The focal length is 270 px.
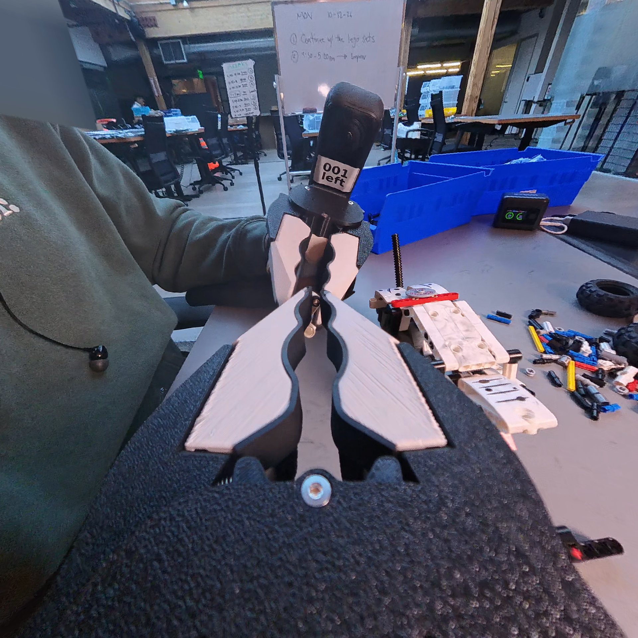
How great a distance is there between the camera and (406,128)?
2.300 meters

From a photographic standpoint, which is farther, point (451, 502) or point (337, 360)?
point (337, 360)

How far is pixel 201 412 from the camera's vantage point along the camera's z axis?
0.233 ft

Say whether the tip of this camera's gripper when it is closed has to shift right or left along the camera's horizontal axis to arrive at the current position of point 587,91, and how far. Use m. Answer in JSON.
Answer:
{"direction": "right", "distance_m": 3.936}

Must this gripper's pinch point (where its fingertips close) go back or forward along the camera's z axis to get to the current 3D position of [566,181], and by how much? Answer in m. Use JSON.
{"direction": "forward", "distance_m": 0.435}

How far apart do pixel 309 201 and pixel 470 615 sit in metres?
0.252

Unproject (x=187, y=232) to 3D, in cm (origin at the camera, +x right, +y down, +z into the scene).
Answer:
(-18.3, -12.0, 37.3)

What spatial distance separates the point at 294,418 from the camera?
0.235 ft

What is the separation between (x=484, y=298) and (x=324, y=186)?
9.81 inches

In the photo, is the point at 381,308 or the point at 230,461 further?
the point at 381,308

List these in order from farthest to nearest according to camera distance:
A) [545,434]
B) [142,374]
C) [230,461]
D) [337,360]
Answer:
[142,374], [545,434], [337,360], [230,461]

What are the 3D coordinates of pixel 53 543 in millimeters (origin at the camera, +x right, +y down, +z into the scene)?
(-145, 123, 146)

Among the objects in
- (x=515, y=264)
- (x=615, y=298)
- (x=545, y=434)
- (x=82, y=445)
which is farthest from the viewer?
(x=515, y=264)

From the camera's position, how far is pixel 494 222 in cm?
54.3

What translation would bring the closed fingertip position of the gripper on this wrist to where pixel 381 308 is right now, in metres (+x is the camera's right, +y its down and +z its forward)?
(0.059, 0.005, 0.100)

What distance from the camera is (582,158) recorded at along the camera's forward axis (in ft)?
1.885

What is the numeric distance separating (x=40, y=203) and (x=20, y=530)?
22.6 cm

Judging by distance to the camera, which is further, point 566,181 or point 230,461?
point 566,181

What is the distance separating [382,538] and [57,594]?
0.053 m

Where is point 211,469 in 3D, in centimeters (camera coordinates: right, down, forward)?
(-2.4, 3.3, 5.9)

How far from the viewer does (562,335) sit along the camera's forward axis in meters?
0.275

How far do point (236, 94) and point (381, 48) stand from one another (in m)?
1.109

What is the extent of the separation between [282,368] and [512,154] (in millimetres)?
954

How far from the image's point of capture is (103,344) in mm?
217

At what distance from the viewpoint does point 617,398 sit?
0.222m

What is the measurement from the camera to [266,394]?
0.076 m

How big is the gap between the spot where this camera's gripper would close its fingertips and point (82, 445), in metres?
0.183
